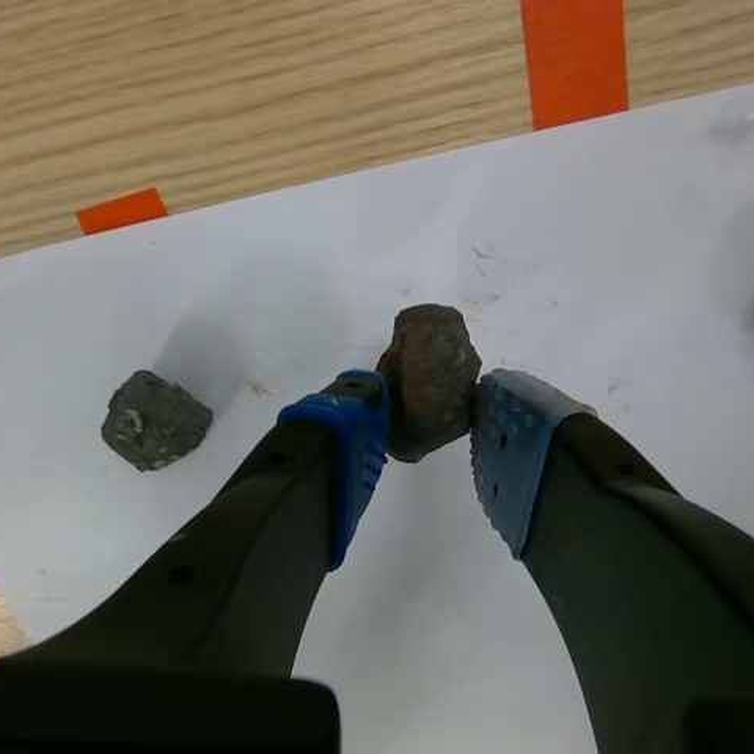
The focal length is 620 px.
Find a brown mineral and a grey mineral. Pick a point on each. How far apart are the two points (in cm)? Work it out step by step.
Brown mineral: at (431, 376), depth ≈ 13.5 cm
Grey mineral: at (156, 418), depth ≈ 13.5 cm
Gap in the image plane ≈ 6.1 cm
Depth gap = 13.5 − 13.5 = 0.0 cm
Distance = √(gap in the image plane² + depth gap²) = √(6.1² + 0.0²) = 6.1 cm
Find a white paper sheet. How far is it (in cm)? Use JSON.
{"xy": [671, 220], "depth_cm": 13.8}
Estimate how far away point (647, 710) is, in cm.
8.3
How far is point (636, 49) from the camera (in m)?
0.125
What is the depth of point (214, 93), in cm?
12.8
